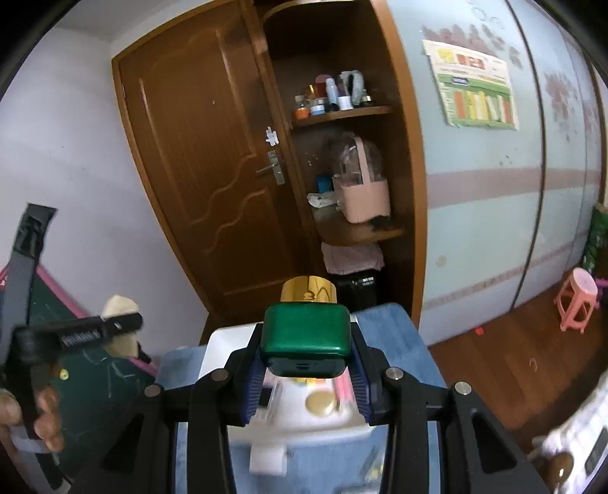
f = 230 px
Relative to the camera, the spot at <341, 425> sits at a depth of 335 millimetres.
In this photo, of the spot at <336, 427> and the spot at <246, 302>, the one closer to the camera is the spot at <336, 427>.
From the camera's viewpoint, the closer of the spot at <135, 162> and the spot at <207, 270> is the spot at <135, 162>.
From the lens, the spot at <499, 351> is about 894 millimetres away.
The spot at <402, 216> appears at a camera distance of 753 millimetres.
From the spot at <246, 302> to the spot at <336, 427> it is 1391 millimetres.
